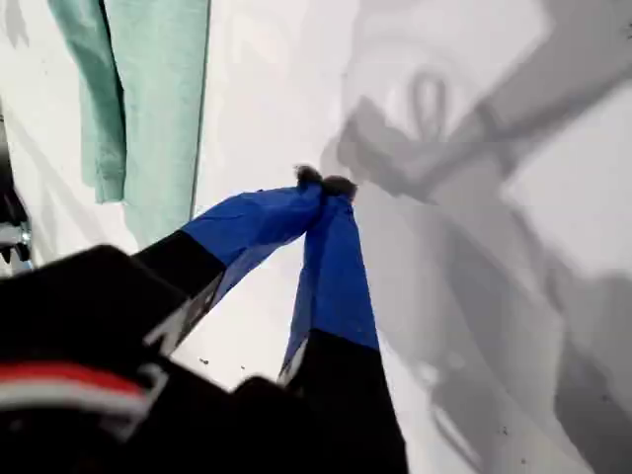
> Compute the depth of the point at (536, 398) in camera coordinates. No need to be exact.
Around 151 mm.
> Estimate the distance between the camera and the point at (555, 361). No need to be exact.
Around 144 mm.
> How far from the camera would you say the point at (548, 409) is? No need to be exact.
Around 149 mm.
